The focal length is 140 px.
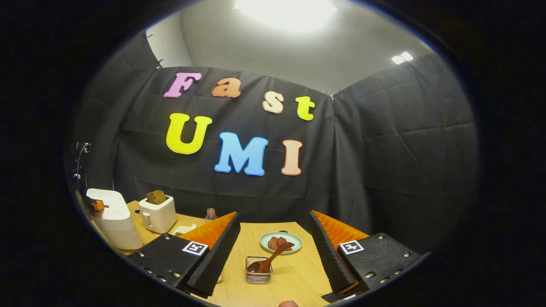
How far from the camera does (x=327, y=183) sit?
3.379 ft

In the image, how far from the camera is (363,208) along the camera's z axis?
2.370ft

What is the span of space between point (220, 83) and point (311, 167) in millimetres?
1088

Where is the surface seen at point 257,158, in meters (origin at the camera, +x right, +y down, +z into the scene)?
(-0.115, 0.023, 0.971)

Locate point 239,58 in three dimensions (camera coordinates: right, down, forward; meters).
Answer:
(-0.556, -1.806, 1.639)

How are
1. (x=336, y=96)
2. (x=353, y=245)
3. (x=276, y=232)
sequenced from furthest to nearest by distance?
1. (x=336, y=96)
2. (x=276, y=232)
3. (x=353, y=245)

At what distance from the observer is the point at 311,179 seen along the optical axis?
106.1 centimetres

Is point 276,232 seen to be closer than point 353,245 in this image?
No

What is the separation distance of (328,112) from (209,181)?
4.082 ft

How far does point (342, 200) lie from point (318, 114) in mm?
871

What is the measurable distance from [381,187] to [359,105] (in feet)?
2.565

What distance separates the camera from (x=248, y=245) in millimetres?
498

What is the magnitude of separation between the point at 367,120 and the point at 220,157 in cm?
114.7

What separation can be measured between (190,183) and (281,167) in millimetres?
672

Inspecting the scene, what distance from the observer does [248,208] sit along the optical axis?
89.7 centimetres

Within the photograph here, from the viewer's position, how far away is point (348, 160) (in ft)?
3.140

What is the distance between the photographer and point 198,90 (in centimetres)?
85.5

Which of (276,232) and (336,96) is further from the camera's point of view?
(336,96)

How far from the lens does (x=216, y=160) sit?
0.888m

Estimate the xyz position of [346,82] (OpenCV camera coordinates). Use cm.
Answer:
(122.9, -143.0, 178.3)

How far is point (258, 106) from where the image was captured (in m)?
1.034

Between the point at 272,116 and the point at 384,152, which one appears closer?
the point at 384,152

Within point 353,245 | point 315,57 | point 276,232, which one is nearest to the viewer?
point 353,245
